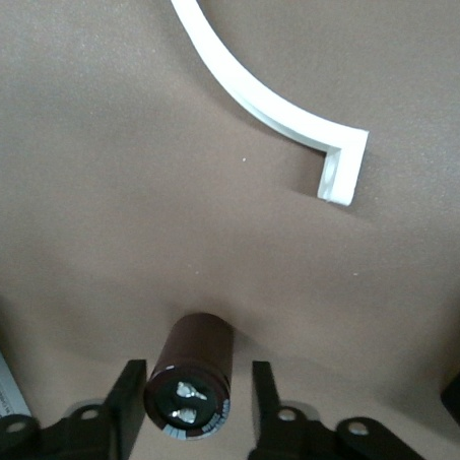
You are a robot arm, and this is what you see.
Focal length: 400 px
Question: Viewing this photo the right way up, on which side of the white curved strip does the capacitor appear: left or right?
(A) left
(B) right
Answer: A

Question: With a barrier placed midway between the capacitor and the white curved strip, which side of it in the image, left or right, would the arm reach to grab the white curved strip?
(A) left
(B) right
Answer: B

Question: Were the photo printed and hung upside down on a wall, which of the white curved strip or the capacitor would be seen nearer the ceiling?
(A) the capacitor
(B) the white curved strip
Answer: A

